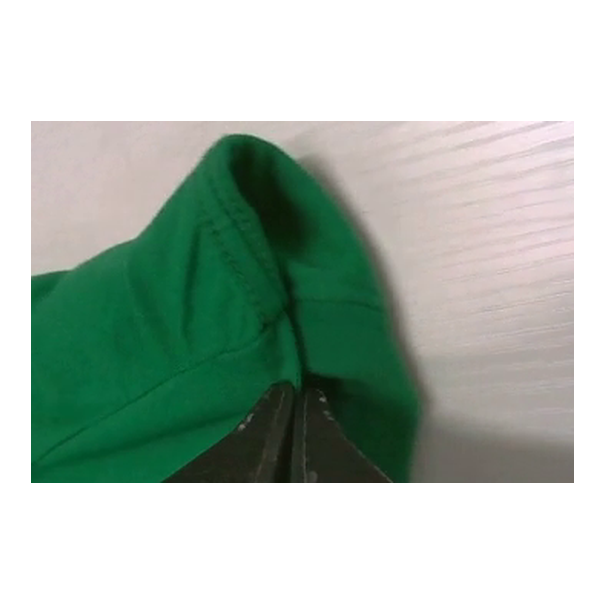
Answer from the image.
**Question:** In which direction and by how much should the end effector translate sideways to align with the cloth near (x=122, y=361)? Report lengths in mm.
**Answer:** Left 54 millimetres.

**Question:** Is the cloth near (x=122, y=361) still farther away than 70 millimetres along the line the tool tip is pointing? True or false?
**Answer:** False.

